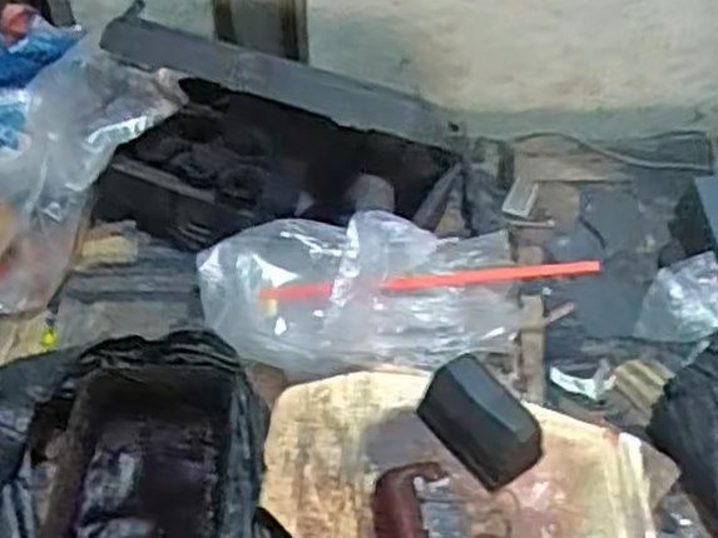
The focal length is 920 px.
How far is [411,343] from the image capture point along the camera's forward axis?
0.645 metres

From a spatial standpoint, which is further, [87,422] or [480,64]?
[480,64]

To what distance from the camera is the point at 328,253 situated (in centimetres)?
69.8

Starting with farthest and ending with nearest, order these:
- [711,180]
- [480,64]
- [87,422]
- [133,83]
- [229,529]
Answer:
[480,64] > [711,180] > [133,83] > [87,422] > [229,529]

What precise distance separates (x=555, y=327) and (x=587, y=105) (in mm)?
321

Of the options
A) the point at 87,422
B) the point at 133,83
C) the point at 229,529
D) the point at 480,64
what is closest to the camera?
the point at 229,529

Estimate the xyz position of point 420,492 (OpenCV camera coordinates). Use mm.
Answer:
(38, 137, 566)

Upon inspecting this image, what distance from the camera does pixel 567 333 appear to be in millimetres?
772

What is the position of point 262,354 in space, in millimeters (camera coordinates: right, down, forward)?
(-71, 63, 675)

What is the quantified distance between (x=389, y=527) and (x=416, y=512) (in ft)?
0.068

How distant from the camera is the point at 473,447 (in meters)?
0.598

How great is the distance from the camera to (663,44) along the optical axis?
94.5 centimetres

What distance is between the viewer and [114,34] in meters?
0.756

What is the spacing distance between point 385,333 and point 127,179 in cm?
29.2

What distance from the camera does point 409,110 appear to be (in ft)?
2.248

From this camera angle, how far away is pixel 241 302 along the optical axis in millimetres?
712

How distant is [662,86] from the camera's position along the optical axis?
98.1 cm

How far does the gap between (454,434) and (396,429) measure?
0.040m

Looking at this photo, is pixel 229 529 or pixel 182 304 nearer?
pixel 229 529

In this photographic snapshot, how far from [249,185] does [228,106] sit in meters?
0.066

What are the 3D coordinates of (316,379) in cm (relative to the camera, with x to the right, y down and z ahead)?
(-3.1, 7.9, 65.8)

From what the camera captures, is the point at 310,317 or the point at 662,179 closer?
the point at 310,317

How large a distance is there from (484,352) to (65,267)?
35.5 cm
